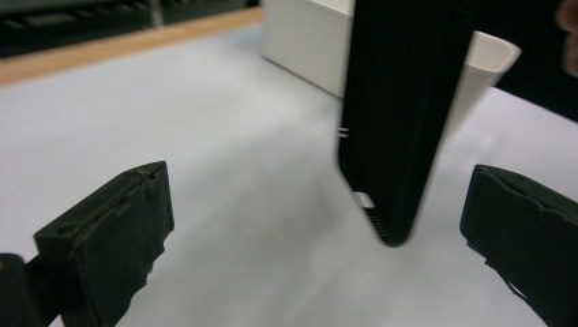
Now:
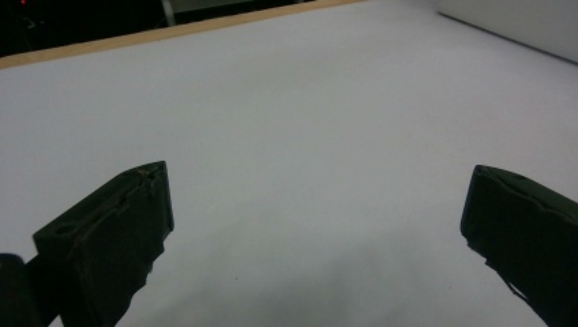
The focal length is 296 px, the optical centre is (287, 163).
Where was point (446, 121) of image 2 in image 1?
[250, 230]
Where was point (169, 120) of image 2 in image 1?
out of view
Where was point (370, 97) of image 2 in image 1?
hidden
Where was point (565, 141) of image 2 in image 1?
[363, 232]
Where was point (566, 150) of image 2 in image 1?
[363, 246]
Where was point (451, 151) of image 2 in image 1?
[249, 281]
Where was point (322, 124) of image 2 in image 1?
hidden
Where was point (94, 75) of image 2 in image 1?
out of view
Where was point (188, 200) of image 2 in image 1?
out of view
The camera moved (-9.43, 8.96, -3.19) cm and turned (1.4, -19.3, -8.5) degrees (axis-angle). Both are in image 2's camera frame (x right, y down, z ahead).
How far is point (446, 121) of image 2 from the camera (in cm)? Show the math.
Same point in image 1: (250, 230)
Lens distortion: small
With the camera's turn undone = (250, 230) rotated by (-1.4, 19.3, 8.5) degrees = (340, 240)
Parallax in y = 240 − 121 = 119 px
Pixels from centre = 240 − 163 = 77 px
Depth = (focal length × move down − pixels from centre × move ahead) / parallax = (296 × 8.96 − 77 × (-3.19)) / 119 = (2652.16 − (-245.63)) / 119 = 2897.79 / 119 = 24.4 cm
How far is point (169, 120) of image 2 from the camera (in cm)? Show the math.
Same point in image 1: out of view, so can't triangulate
Depth ≈ 24.6 cm
